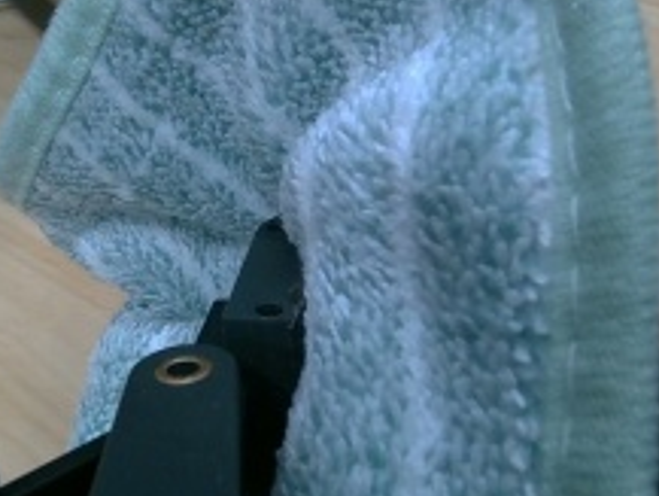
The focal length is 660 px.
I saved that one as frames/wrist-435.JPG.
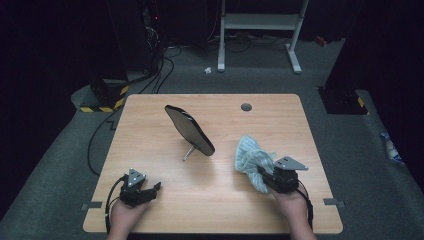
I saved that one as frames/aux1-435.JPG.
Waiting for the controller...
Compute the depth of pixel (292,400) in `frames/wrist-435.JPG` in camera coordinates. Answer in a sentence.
The image puts pixel (292,400) in `frames/wrist-435.JPG` at a depth of 8.4 centimetres.
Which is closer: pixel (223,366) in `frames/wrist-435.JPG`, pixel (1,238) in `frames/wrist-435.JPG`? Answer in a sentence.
From the camera's viewpoint, the closer of pixel (223,366) in `frames/wrist-435.JPG` and pixel (1,238) in `frames/wrist-435.JPG` is pixel (223,366) in `frames/wrist-435.JPG`.
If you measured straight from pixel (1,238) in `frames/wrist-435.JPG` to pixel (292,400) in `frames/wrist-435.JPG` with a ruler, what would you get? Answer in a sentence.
From pixel (1,238) in `frames/wrist-435.JPG` to pixel (292,400) in `frames/wrist-435.JPG` it is 16.8 centimetres.
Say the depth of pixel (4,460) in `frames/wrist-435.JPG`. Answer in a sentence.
Judging by eye, pixel (4,460) in `frames/wrist-435.JPG` is 17.1 centimetres from the camera.
